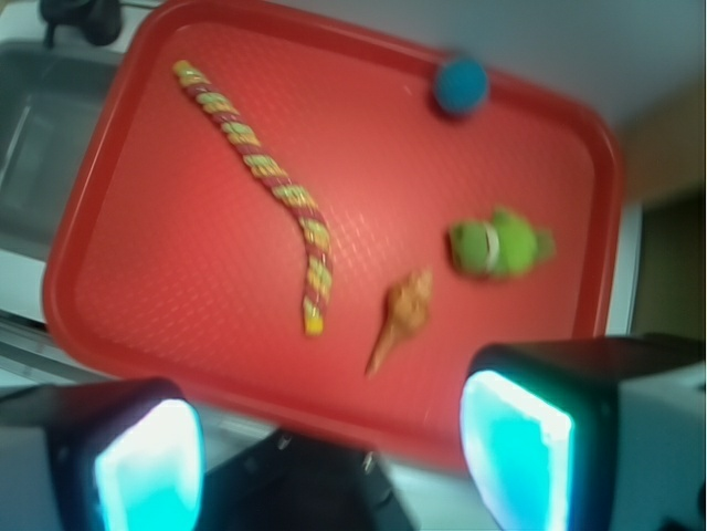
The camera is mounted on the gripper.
What distance is point (294, 61) from the camera at, in meters? Leave out the unit.
0.282
Please report the distance between the lens and point (545, 48). Give it in meters. Leave out the unit.
0.255
Let me know the depth of point (412, 143). Give it in meters. Leave out the unit.
0.284
Find the depth of point (328, 30). Give it in meters. Leave out the unit.
0.276
Give me the range from the camera to point (28, 287). Give it in meters. Leave out the unit.
0.252
Can you tell how far point (426, 503) is from the camera, in meters? Leave out the unit.
0.257
What depth does the camera see point (233, 340) at, in meters? Leave out the unit.
0.257
